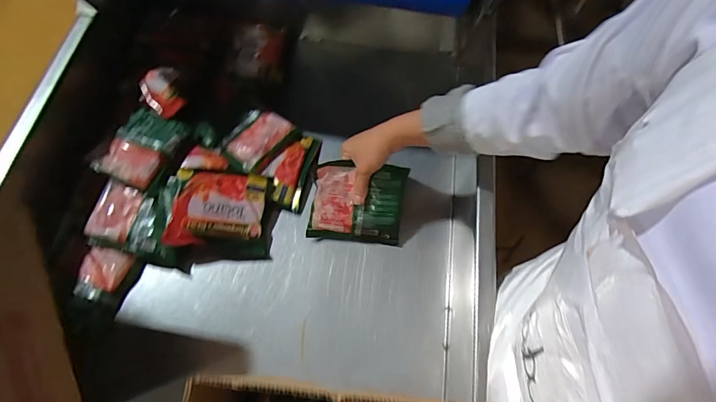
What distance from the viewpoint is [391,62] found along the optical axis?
0.78 meters

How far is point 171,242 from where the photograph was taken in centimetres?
58.6

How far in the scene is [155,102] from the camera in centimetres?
68.0

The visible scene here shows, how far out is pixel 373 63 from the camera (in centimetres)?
78.5

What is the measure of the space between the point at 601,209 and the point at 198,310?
1.844 ft

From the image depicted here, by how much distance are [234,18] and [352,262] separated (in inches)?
20.49

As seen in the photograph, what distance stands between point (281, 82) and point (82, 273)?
45.5cm

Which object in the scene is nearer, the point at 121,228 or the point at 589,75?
the point at 589,75

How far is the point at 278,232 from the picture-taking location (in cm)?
64.6

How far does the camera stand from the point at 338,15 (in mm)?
769

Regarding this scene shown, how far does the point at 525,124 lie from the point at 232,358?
1.673ft

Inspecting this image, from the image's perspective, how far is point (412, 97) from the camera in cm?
79.7

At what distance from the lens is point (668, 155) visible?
177 millimetres

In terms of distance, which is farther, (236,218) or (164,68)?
(164,68)

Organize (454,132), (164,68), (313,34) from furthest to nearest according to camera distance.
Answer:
(313,34) > (164,68) > (454,132)

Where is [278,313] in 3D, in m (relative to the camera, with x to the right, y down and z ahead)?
(-0.124, 0.175, 0.614)

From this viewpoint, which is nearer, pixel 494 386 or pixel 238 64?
pixel 494 386

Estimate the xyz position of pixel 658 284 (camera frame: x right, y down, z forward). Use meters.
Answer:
(0.124, 0.034, 0.163)

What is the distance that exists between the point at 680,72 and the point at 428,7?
37.3cm

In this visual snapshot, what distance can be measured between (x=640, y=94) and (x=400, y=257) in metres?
0.43

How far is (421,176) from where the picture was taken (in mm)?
744

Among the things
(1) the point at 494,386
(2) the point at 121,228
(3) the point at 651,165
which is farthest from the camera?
(2) the point at 121,228

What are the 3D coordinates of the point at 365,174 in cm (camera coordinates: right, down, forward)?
(1.1, -3.8, 56.9)
